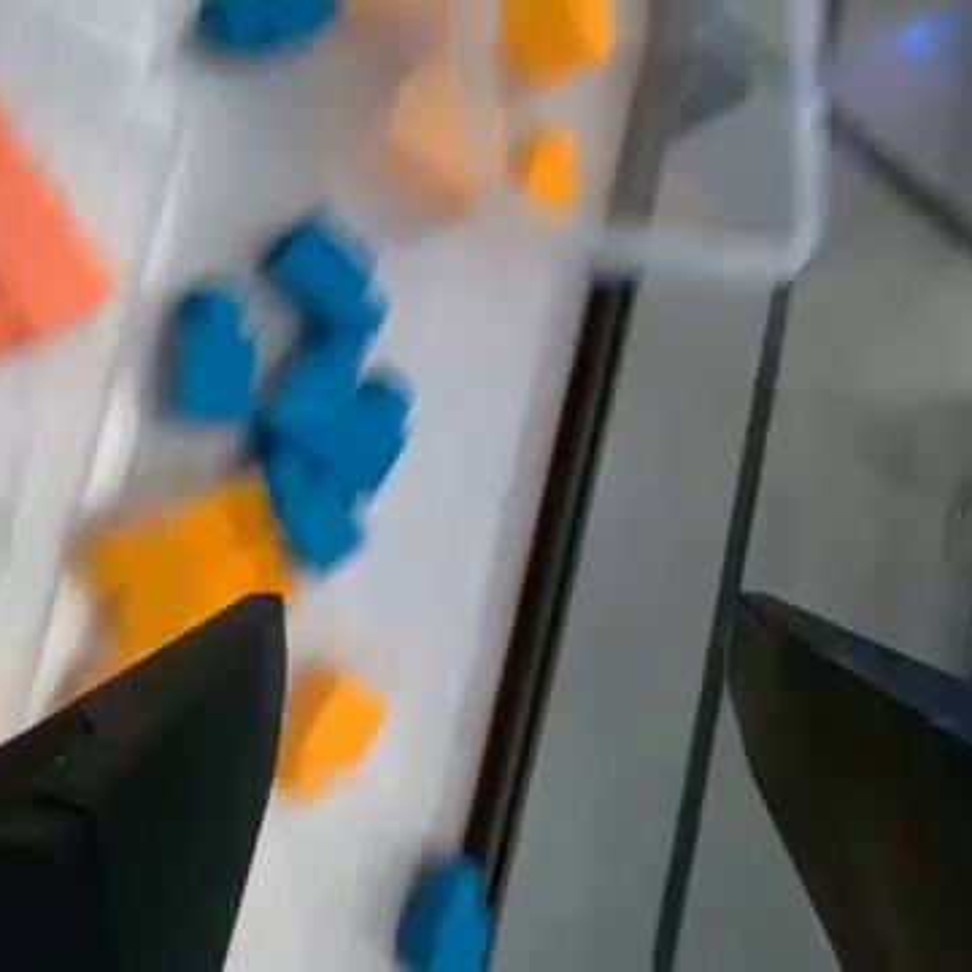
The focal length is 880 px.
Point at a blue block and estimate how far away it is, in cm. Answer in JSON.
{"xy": [441, 927], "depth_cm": 42.6}
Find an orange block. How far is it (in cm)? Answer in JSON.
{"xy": [39, 282], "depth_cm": 32.3}
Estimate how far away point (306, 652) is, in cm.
42.0
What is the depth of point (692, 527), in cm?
182.7
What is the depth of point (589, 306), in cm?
51.7
